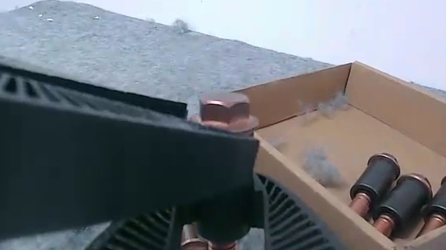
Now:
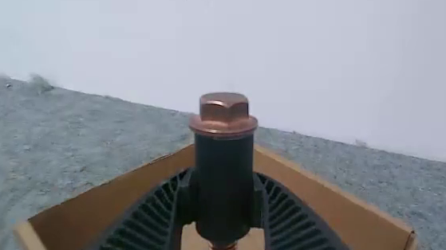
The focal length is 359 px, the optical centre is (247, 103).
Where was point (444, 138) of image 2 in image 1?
out of view
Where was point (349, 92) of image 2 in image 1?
out of view
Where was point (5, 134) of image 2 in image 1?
[160, 59]
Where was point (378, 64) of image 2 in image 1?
out of view
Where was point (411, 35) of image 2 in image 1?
out of view
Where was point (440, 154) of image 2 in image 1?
out of view
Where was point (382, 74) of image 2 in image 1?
out of view
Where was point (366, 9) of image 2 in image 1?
out of view
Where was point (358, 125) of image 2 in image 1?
out of view
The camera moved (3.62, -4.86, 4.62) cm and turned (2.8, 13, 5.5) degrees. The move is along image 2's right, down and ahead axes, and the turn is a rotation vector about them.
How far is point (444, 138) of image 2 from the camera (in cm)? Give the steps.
Same point in image 1: out of view, so can't triangulate
Depth by eye: about 36.3 cm
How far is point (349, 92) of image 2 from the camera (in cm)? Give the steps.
Same point in image 1: out of view, so can't triangulate
Depth by eye: about 36.9 cm
